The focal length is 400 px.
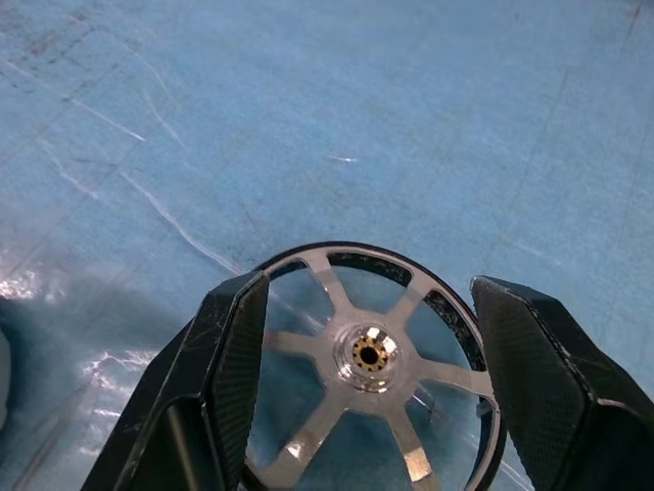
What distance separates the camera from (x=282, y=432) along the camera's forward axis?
12.1cm

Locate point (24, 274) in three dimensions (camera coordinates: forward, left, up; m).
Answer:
(0.147, 0.108, -0.010)

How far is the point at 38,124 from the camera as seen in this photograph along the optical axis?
0.179 m

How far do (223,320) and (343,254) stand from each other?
0.067m

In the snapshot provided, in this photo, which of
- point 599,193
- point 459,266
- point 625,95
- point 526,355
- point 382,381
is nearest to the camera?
point 526,355

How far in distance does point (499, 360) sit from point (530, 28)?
0.710 feet

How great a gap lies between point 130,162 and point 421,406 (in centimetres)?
14.9

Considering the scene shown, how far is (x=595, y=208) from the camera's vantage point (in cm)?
17.3

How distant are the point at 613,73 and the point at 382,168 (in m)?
0.146

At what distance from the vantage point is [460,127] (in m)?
0.190

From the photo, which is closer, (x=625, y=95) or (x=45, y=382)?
(x=45, y=382)

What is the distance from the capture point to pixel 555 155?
0.185 meters

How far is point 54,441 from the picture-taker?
12.2cm

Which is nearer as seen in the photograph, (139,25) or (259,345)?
(259,345)

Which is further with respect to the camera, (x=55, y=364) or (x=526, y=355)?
(x=55, y=364)

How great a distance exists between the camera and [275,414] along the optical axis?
12.4 cm

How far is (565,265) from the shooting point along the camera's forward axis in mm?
159

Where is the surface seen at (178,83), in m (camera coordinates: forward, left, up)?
(0.193, 0.069, 0.078)

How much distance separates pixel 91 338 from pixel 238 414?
0.088 m

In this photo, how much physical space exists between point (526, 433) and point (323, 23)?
214 millimetres

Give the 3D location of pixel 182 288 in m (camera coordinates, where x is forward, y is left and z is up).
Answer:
(0.147, 0.051, -0.015)

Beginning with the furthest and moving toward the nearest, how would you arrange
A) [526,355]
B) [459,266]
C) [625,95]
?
1. [625,95]
2. [459,266]
3. [526,355]

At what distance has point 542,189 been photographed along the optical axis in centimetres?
17.6
